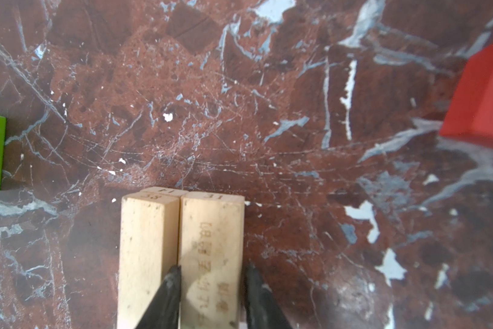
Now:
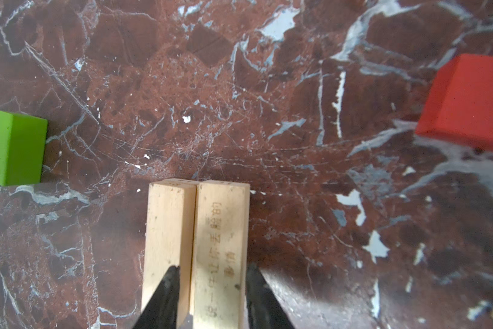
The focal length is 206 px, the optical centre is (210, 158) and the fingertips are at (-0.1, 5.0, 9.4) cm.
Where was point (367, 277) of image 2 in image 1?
[380, 302]
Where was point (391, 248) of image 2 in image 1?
[409, 269]
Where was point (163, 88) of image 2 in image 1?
[139, 79]
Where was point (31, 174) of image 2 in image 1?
out of view
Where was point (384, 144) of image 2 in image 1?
[402, 147]
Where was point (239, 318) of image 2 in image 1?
out of view
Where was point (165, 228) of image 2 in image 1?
[142, 251]
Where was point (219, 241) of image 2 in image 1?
[209, 269]
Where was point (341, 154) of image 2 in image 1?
[351, 159]
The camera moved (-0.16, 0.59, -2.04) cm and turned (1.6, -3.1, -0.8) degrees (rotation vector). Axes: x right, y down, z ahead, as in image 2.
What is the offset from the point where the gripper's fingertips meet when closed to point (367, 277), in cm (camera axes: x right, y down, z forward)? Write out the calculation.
Same point in image 1: (380, 302)
Lens distortion: small
Without the rotation = (380, 302) rotated by (-1.6, 3.1, 0.8) degrees = (401, 321)
Parallax in y = 321 - 277 = 44 px
Pixels from centre = 321 - 158 = 163 px
Depth = (focal length * move down - pixels from centre * move ahead) / parallax = (206 * 0.59 - 163 * (-2.04)) / 44 = (121.54 - (-332.52)) / 44 = 454.06 / 44 = 10.3 cm
Right of the camera: about 7.9 cm
Down from the camera: about 5.6 cm
Offset = (right, down, depth) - fingertips = (7.9, 5.6, 10.3) - (-0.1, 5.0, 9.4) = (8.0, 0.6, 0.9) cm
Between the fingers? no
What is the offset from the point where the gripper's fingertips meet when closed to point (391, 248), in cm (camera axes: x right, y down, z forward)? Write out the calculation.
Same point in image 1: (409, 269)
Lens distortion: small
Without the rotation = (409, 269) rotated by (-1.6, 3.1, 0.8) degrees = (434, 286)
Parallax in x = 434 - 391 = 43 px
Pixels from centre = 434 - 210 = 224 px
Depth = (focal length * move right - pixels from centre * move ahead) / parallax = (206 * (-0.16) - 224 * (-2.04)) / 43 = (-32.96 - (-456.96)) / 43 = 424 / 43 = 9.9 cm
Right of the camera: about 8.8 cm
Down from the camera: about 4.0 cm
Offset = (right, down, depth) - fingertips = (8.8, 4.0, 9.9) - (-0.1, 5.0, 9.4) = (8.9, -1.0, 0.5) cm
Between the fingers? no
